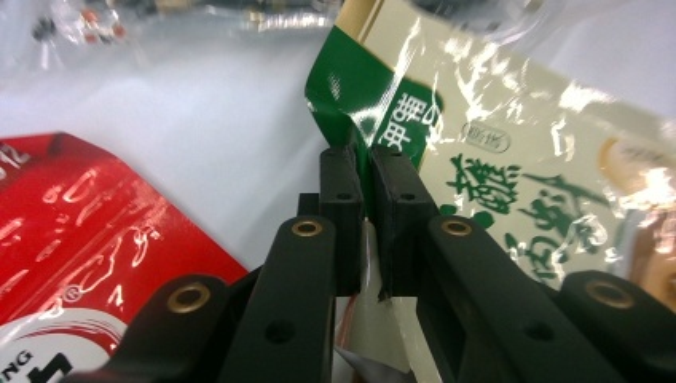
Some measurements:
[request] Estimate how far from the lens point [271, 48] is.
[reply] The camera is 14.0 centimetres from point [271, 48].
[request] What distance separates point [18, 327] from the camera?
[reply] Estimated at 10.4 centimetres.
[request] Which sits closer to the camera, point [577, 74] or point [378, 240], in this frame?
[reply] Should be point [378, 240].
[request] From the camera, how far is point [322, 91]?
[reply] 10.0 centimetres, roughly.
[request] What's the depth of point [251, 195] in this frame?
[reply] Its depth is about 12.1 centimetres.
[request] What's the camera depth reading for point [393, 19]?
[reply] Depth: 11.9 centimetres.
